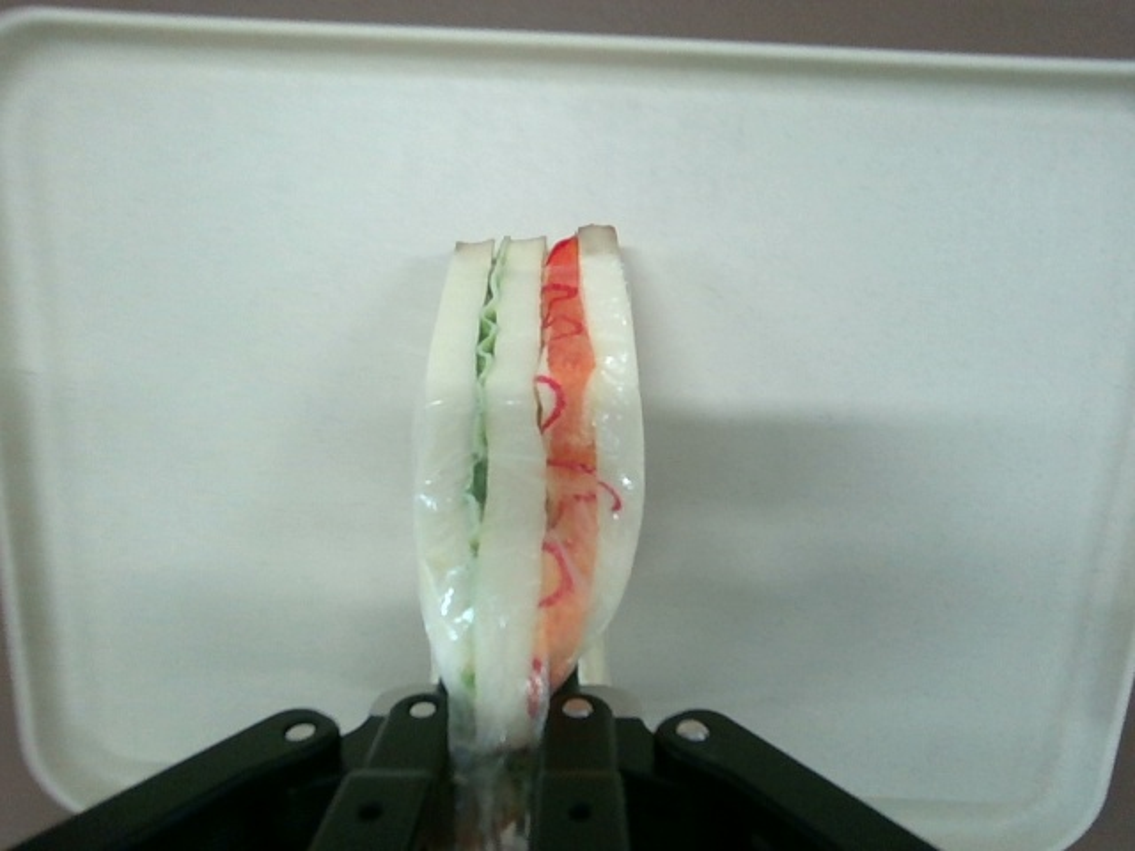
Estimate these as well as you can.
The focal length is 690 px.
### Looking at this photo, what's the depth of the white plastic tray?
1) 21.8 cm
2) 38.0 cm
1)

